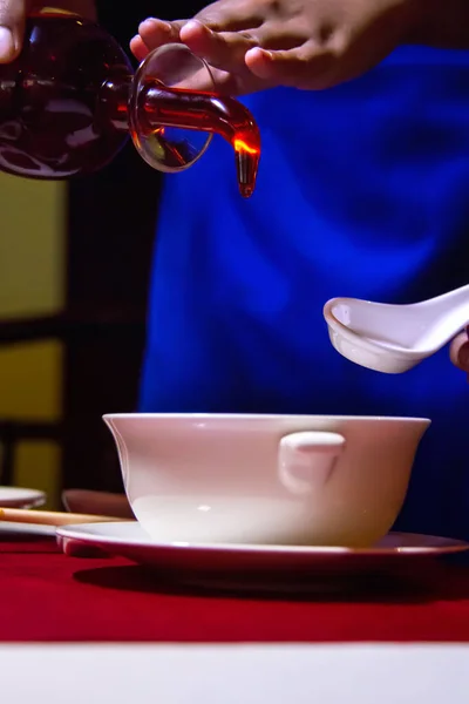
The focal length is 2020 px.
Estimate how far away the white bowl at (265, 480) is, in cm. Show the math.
Endpoints: (104, 420), (429, 424)
Physical size ≈ 11.7 cm
Size in pixels = sqrt((429 - 104)^2 + (424 - 420)^2) = 325 px
Distance = focal length * physical size / size in pixels = 2020 * 11.7 / 325 = 72.7 cm
